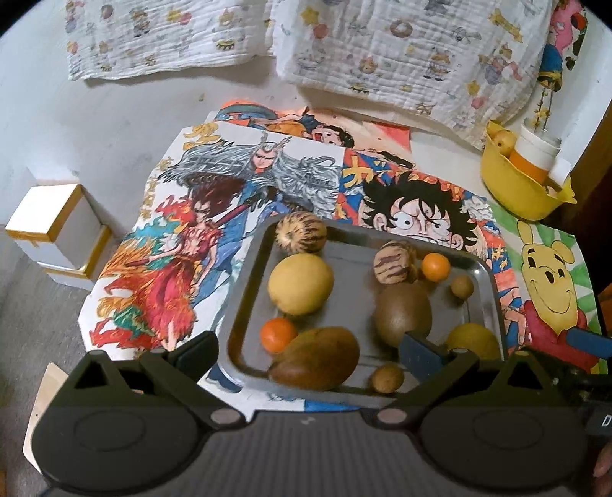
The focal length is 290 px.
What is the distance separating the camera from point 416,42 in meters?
0.33

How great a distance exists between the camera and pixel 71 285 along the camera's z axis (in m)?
0.88

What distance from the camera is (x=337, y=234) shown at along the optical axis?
1.079ft

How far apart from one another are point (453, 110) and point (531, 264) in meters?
0.30

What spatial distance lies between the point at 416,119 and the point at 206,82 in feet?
1.35

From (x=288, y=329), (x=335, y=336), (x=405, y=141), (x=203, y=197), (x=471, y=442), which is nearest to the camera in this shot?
(x=471, y=442)

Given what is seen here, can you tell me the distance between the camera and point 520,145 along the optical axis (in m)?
0.35

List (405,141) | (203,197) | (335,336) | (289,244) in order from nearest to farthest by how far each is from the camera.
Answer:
(335,336) → (289,244) → (203,197) → (405,141)

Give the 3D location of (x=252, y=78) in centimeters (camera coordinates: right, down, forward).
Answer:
(-10.6, -34.5, 44.0)

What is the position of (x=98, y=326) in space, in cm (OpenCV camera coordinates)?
(-21.5, 6.3, 22.5)

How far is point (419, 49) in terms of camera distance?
33.7cm

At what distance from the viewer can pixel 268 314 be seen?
270 millimetres

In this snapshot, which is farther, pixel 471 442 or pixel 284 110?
pixel 284 110

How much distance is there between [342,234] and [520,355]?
0.868 feet

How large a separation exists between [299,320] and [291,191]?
0.17 meters

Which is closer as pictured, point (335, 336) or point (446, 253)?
point (335, 336)

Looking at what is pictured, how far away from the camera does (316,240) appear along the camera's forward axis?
0.28m

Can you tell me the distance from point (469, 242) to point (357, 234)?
6.83 inches

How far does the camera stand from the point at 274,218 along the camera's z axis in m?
0.33

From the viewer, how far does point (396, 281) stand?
0.900 ft

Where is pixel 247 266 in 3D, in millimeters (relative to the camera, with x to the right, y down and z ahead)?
(-63, 2, 283)

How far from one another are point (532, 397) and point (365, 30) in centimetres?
48.4

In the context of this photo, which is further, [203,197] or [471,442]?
[203,197]
